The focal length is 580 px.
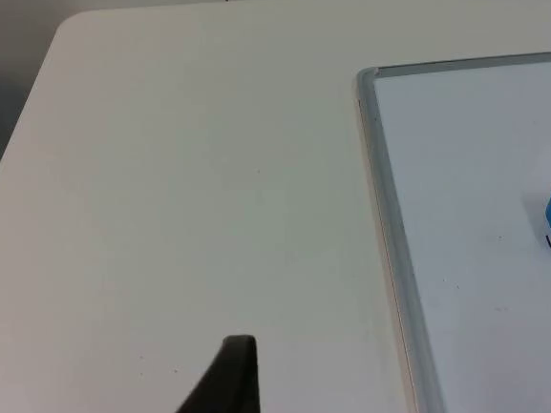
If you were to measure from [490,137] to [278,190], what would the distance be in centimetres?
19.8

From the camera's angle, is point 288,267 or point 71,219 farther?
point 71,219

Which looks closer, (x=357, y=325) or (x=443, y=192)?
(x=357, y=325)

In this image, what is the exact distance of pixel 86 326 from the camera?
1.426 feet

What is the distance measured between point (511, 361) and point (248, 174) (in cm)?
26.3

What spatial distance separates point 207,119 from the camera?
1.910ft

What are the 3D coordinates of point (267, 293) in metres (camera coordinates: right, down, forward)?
(-0.006, 0.066, 0.444)

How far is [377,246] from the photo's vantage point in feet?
1.53

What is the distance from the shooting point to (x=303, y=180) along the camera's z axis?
20.41 inches

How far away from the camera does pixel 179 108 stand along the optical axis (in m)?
0.60

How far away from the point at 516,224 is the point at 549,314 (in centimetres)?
8.1

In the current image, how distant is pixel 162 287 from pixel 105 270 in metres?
0.05

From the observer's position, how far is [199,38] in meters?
0.68

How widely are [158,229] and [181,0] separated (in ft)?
1.21

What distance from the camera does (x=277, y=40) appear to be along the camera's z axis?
2.179ft

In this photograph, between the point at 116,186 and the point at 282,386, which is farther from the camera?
the point at 116,186

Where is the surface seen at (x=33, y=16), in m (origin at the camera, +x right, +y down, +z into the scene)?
(-0.296, -0.233, 0.727)

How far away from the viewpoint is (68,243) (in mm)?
488

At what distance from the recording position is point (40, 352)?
42.2 cm

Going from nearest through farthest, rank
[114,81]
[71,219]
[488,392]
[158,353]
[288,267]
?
[488,392] → [158,353] → [288,267] → [71,219] → [114,81]

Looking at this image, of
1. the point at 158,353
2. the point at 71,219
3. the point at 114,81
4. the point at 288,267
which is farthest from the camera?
the point at 114,81

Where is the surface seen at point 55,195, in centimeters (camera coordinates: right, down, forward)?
(-19.7, -1.0, 52.7)

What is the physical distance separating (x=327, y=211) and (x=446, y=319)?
13.2cm
